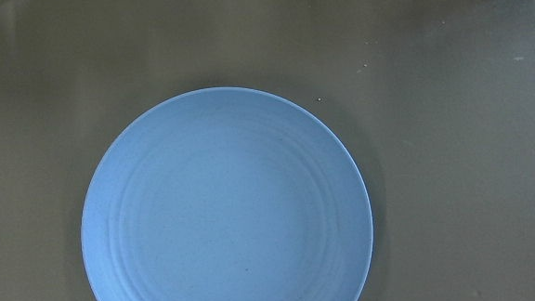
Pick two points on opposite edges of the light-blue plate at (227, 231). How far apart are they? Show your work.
Physical span ≈ 23.0 cm
Edges: (81, 233), (372, 233)
Span in the image = 372 - 81 = 291 px
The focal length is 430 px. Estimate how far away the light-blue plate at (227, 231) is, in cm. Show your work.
Distance from the camera = focal length × physical span / span in the image = 430 × 23.0 / 291 = 34.0 cm
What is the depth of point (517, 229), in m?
0.357
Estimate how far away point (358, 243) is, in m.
0.345
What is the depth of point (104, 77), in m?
0.369
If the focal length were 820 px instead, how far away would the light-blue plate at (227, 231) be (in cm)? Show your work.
Distance from the camera = focal length × physical span / span in the image = 820 × 23.0 / 291 = 64.8 cm
